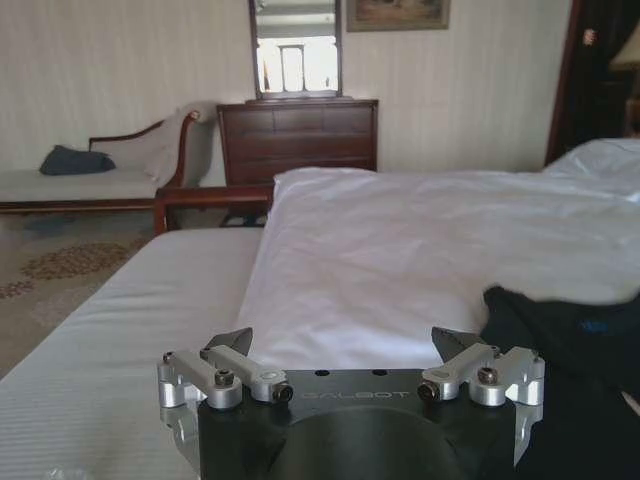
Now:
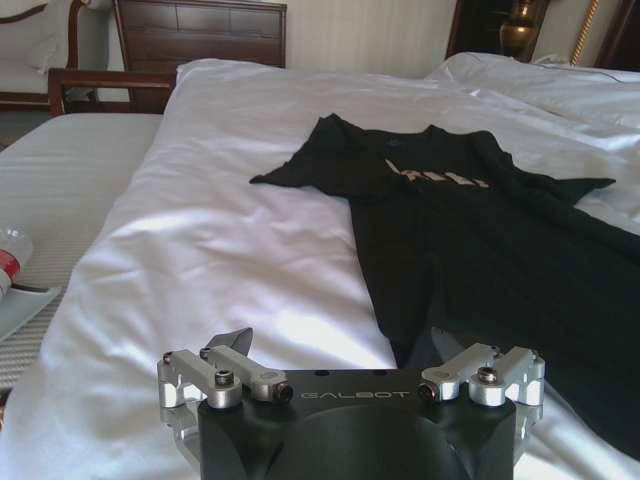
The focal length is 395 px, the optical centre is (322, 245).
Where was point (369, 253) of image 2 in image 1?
out of view
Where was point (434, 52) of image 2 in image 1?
[534, 131]
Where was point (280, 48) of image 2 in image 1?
[371, 141]
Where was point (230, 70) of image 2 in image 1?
[332, 184]
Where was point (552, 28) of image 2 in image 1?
out of view
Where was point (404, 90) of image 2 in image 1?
[542, 200]
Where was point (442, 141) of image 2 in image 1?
out of view
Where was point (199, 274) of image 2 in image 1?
out of view
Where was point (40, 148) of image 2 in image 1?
[137, 282]
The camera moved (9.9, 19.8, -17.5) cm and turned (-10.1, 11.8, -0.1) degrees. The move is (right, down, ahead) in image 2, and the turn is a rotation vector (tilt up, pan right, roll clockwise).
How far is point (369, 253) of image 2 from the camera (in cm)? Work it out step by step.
In image 1: out of view, so can't triangulate
Depth by eye ≈ 38.1 cm
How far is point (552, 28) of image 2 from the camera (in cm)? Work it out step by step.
In image 1: out of view, so can't triangulate
Depth by eye ≈ 242.3 cm
